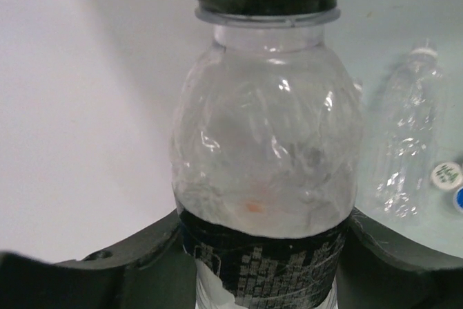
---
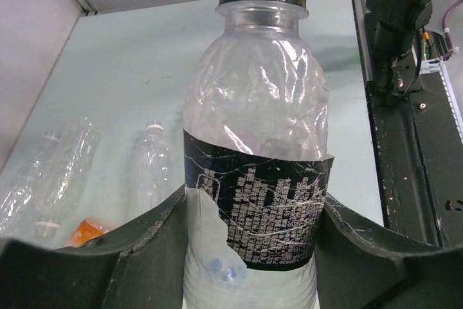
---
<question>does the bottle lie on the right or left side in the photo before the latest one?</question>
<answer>right</answer>
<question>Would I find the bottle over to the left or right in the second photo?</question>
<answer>left</answer>
